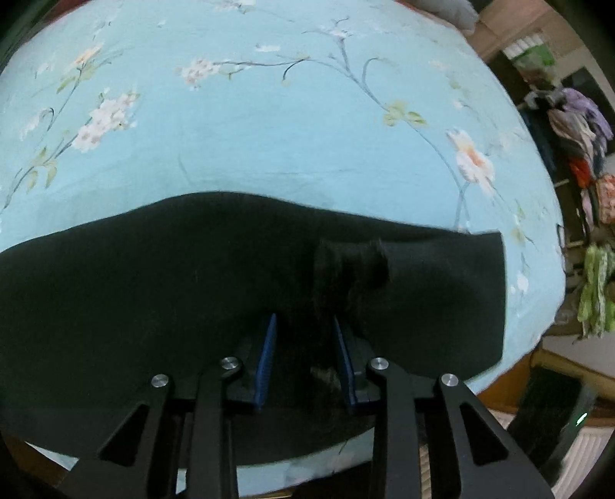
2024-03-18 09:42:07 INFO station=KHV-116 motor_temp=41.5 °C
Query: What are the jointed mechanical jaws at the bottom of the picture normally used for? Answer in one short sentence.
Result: They are used to grip and move objects.
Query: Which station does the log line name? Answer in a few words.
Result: Station KHV-116
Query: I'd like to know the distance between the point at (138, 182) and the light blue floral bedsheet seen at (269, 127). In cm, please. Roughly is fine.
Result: approximately 10 centimetres
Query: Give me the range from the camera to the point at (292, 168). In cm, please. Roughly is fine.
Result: approximately 16 centimetres
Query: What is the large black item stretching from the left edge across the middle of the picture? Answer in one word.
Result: Cloth
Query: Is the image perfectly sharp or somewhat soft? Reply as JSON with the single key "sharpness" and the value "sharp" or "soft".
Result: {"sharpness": "soft"}
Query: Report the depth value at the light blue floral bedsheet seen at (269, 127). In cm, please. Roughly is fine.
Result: approximately 16 centimetres
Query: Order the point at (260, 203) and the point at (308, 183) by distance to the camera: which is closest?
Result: the point at (260, 203)
